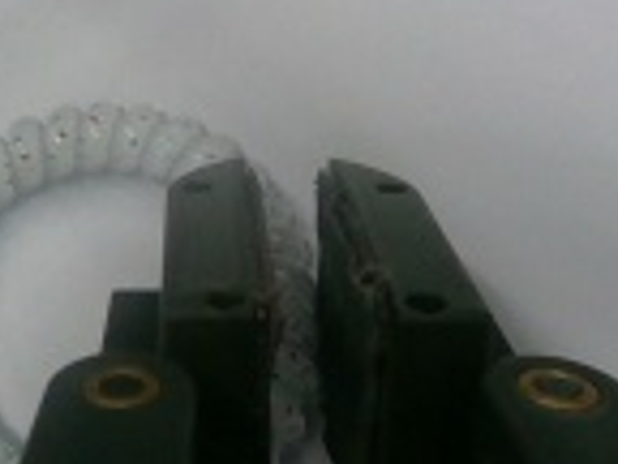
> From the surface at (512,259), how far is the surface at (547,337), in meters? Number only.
0.010
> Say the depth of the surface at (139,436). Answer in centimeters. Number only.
6.6
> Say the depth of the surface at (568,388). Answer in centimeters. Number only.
7.5
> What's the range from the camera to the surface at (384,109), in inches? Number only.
5.1
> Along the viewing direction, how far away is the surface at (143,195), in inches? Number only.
4.0
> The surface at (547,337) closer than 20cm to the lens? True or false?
True.
